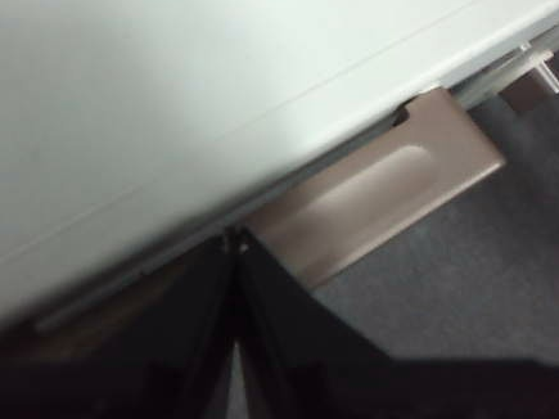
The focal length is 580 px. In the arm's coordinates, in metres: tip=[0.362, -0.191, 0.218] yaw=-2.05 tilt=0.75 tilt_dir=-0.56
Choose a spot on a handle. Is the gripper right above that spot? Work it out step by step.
Handle: at (378, 203)
Where the gripper would land: (238, 273)
Gap right in the picture: about 0.035 m
Gap up in the picture: about 0.019 m
Picture right, in the arm's axes = (cos(yaw), sin(yaw)) = (cos(-2.05), sin(-2.05)) = (-0.461, -0.887)
Picture up, in the arm's axes = (-sin(yaw), cos(yaw)) = (0.887, -0.461)
Move = gap right * picture right + gap up * picture up = 0.035 * (-0.461, -0.887) + 0.019 * (0.887, -0.461) = (0.001, -0.040) m
New position = tip + move = (0.362, -0.191) + (0.001, -0.040) = (0.363, -0.231) m
Distance to move = sqrt(0.001^2 + (-0.040)^2) = 0.040 m
Lined up (within 0.02 m)? 0.040 >= 0.02, so no
